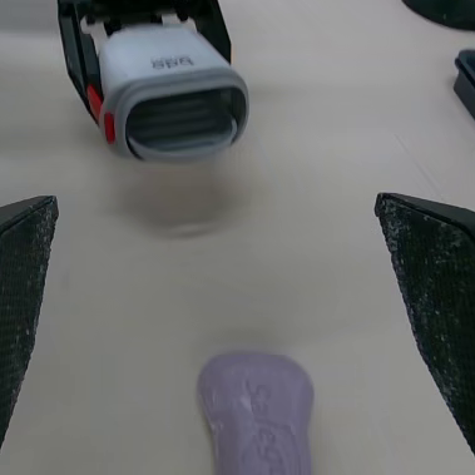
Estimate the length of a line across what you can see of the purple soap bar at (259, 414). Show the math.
True size ≈ 4.2 cm
Edges: (204, 414), (310, 414)
Size in the image = 310 − 204 = 106 px
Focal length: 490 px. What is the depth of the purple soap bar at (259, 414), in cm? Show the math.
Distance = focal length × true size ÷ size in the image = 490 × 4.2 ÷ 106 = 19.4 cm
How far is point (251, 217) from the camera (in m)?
0.29
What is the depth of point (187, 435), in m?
0.20
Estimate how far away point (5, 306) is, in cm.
7.3
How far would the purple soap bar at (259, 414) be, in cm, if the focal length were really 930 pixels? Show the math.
Distance = focal length × true size ÷ size in the image = 930 × 4.2 ÷ 106 = 36.8 cm
